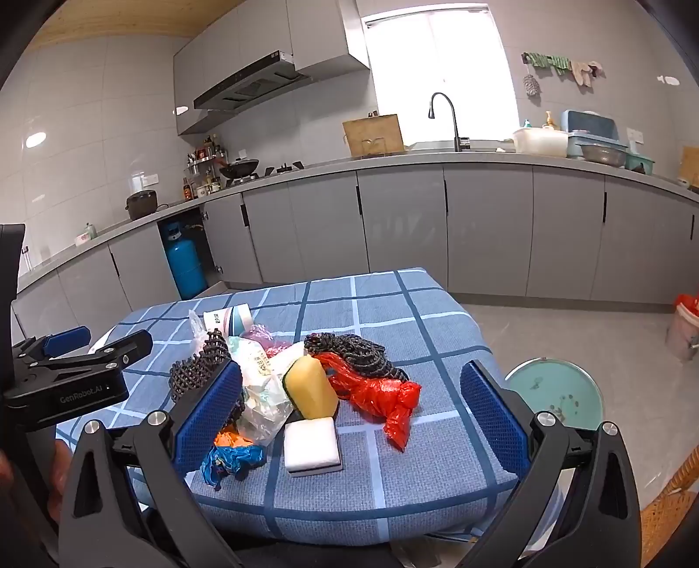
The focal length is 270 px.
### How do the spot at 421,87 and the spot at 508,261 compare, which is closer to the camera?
The spot at 508,261.

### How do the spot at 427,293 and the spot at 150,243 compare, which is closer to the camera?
The spot at 427,293.

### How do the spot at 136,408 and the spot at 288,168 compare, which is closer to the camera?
The spot at 136,408.

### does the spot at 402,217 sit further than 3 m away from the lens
No.

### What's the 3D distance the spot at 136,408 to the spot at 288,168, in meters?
1.67 m.

